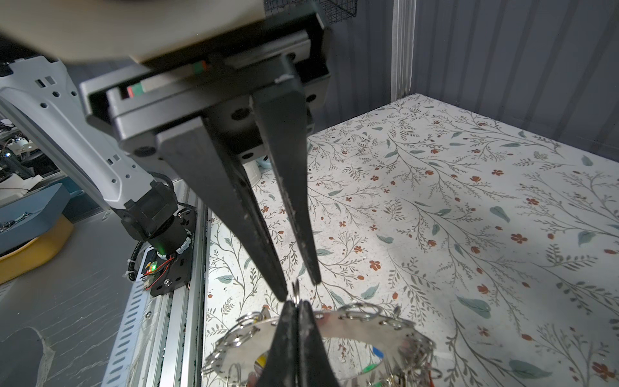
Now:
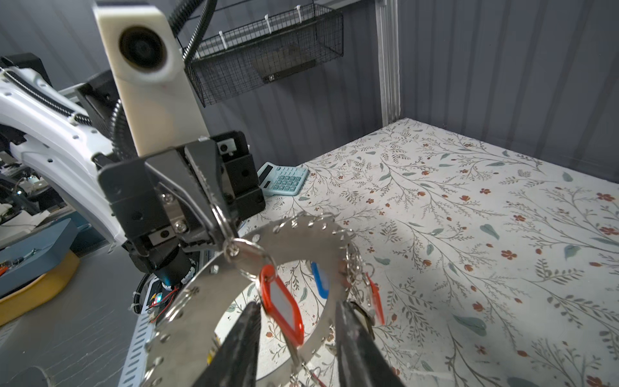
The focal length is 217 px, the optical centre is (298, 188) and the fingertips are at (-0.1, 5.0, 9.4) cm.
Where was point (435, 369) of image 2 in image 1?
[435, 348]
